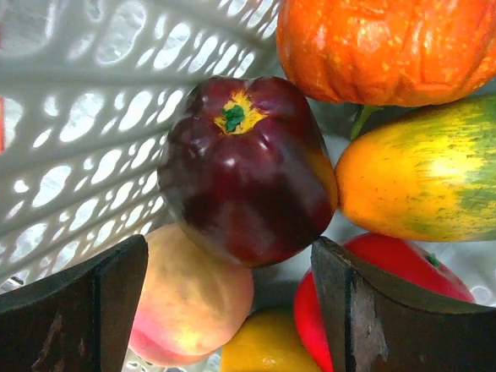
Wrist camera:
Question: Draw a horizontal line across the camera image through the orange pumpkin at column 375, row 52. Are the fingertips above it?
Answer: No.

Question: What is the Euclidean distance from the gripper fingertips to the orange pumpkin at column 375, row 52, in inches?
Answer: Approx. 3.6 in.

